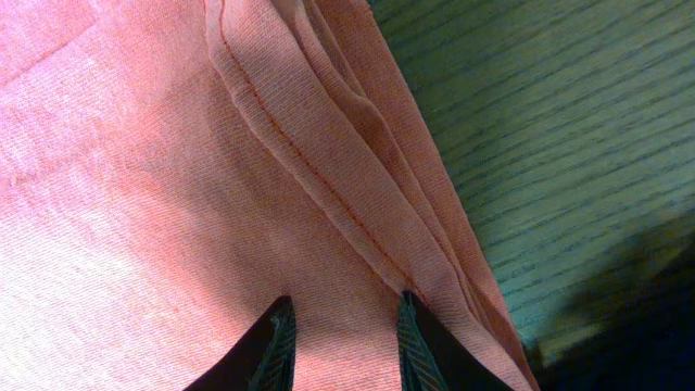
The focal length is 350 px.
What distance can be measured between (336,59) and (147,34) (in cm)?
4.7

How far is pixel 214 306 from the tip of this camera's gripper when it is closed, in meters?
0.038

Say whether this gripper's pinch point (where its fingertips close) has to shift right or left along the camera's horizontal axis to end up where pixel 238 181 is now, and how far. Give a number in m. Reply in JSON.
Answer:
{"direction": "left", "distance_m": 0.027}

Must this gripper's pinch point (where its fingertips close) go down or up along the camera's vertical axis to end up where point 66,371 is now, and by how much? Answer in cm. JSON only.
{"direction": "down", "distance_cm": 2.1}

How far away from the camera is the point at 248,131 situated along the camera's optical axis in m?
0.088

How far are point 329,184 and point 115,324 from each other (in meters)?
0.078

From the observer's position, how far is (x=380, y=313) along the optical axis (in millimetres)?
97

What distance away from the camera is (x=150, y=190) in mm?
94

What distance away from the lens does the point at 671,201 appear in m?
0.089

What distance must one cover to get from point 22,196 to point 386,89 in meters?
0.103

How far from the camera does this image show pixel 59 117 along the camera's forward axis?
9.2 centimetres

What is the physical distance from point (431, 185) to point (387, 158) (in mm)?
14

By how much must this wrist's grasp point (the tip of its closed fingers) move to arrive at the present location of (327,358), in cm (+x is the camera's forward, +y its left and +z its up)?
(0.7, 0.5, -1.3)

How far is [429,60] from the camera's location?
0.086m

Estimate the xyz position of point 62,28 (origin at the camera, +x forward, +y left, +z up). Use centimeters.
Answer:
(8.7, 7.0, 4.1)

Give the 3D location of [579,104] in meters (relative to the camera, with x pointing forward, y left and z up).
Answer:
(0.086, -0.058, 0.022)

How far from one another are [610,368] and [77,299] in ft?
0.510

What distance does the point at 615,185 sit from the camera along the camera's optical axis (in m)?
0.089

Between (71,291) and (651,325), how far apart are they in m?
0.165

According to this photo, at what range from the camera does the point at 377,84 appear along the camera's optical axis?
8.7 centimetres

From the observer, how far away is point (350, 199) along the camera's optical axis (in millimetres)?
90

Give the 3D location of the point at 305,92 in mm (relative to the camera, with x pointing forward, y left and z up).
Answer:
(85, 9, 24)
